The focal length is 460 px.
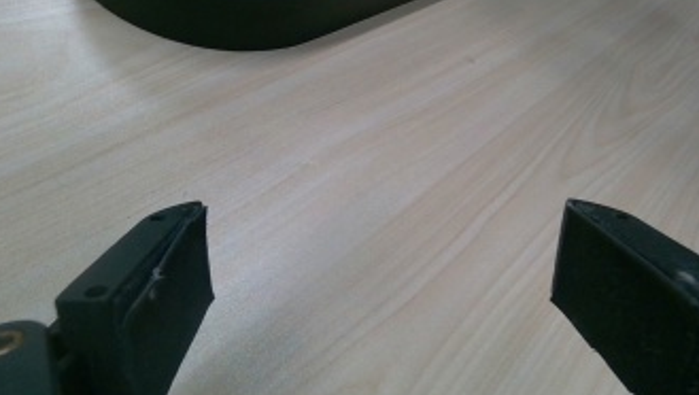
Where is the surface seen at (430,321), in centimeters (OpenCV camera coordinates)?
(2.9, 4.5, 16.6)

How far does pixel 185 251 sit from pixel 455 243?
0.421ft

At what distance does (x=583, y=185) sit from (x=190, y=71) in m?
0.193

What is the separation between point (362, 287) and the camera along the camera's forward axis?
0.166 meters

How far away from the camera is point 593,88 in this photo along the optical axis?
11.06 inches

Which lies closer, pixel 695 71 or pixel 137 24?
pixel 137 24

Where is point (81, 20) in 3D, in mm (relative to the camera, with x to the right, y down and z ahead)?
(-115, -76, 193)

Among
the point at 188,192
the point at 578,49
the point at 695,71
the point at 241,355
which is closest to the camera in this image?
the point at 241,355

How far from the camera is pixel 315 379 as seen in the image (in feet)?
0.473

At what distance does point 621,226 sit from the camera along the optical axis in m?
0.086

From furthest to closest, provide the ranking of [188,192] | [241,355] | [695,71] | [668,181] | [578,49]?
[695,71] > [578,49] > [668,181] > [188,192] > [241,355]

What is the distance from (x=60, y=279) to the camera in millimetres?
138

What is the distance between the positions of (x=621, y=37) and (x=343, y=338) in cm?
30.6

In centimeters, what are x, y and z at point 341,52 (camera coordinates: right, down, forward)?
(-0.4, -7.3, 23.1)

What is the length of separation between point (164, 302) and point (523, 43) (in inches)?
10.84

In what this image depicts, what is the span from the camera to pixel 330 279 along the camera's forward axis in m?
0.164

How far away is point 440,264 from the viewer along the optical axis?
0.181m

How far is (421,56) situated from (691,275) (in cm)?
19.9

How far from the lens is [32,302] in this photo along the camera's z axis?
0.132m

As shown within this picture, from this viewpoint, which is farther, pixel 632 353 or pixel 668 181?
pixel 668 181

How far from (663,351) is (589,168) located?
0.187 metres

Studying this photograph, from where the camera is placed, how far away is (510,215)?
0.205 meters

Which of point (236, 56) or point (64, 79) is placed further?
point (236, 56)
